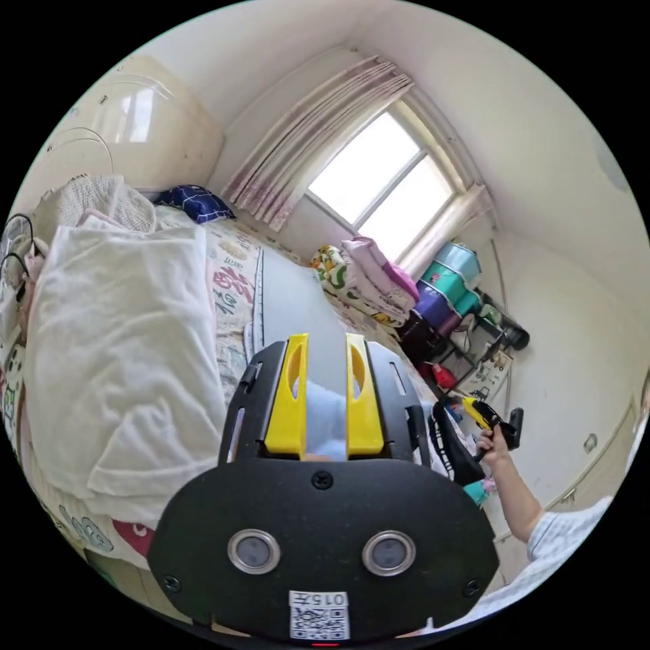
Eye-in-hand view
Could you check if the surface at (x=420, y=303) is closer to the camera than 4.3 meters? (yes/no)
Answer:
Yes
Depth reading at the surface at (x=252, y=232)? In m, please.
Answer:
About 1.52 meters from the camera.
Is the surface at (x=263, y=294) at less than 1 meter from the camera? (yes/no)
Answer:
Yes
